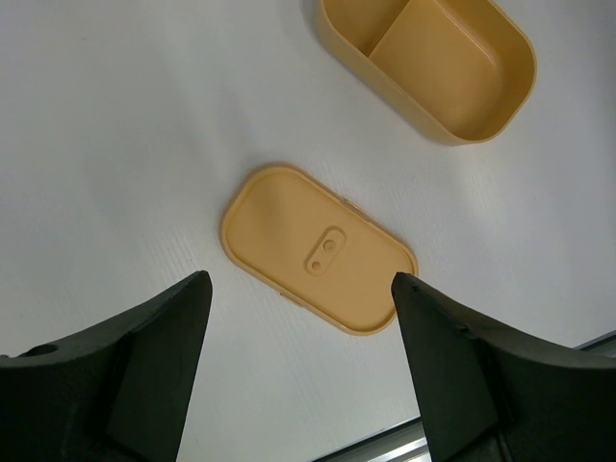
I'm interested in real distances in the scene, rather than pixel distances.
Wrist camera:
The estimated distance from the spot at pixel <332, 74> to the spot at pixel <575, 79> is 23.6cm.
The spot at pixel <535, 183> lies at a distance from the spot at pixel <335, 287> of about 22.1cm.
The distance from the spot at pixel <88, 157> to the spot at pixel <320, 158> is 19.3cm.
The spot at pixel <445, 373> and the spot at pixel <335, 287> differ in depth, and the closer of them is the spot at pixel <445, 373>.
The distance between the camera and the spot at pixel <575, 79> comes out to 35.4cm.
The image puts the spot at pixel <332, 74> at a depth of 32.3cm.
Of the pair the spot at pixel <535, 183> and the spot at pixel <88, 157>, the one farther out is the spot at pixel <535, 183>.
